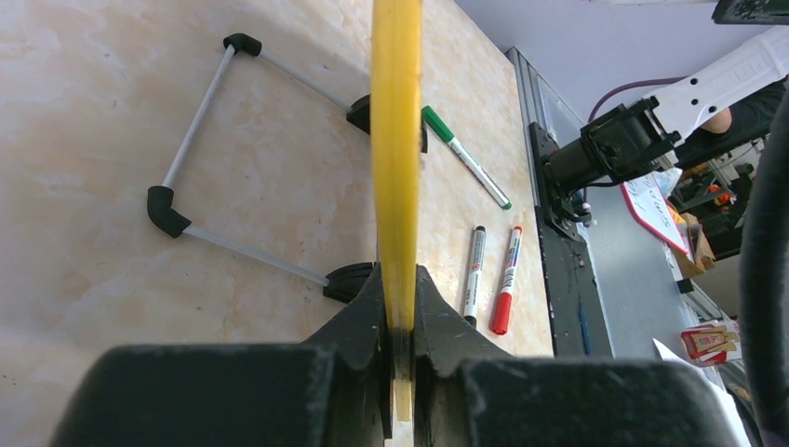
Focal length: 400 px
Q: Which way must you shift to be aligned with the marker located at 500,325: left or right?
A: right
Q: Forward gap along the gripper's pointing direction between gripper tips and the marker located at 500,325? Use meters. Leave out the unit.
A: 0.068
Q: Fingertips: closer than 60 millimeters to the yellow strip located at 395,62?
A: No.
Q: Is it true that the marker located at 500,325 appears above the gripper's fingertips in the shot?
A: No.
